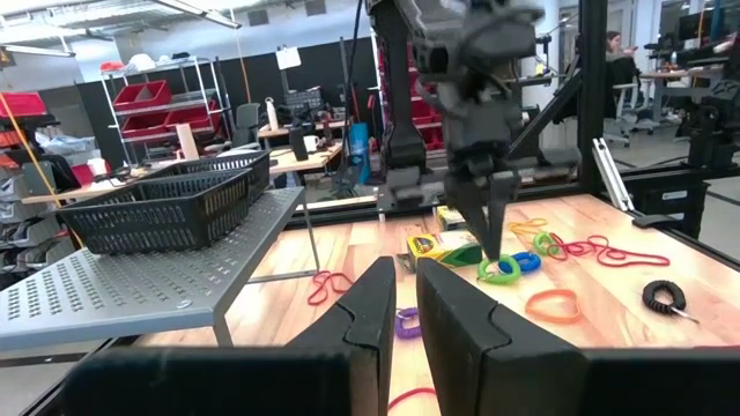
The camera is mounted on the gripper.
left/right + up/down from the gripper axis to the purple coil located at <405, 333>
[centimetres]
Right by 2.4 centimetres / down by 20.5 centimetres
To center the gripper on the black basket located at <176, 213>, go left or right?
Left
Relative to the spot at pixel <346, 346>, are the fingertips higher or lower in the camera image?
Higher
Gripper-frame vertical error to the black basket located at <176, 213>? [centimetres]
Down by 6.1 centimetres
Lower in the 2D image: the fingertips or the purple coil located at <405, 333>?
The purple coil located at <405, 333>
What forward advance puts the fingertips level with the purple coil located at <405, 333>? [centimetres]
Around 23.7 centimetres
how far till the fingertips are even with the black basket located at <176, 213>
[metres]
Around 0.218 metres
